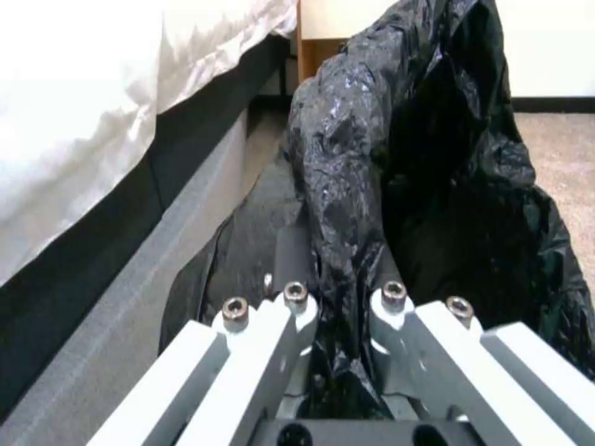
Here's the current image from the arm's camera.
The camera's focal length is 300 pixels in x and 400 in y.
Of pixel 92,196 and pixel 155,306, the more distant from the viewpoint is pixel 155,306.
Of pixel 338,116 and pixel 44,106, the more distant from the viewpoint is pixel 44,106.
Of pixel 294,206 and pixel 507,195, the more distant from the viewpoint is pixel 507,195.
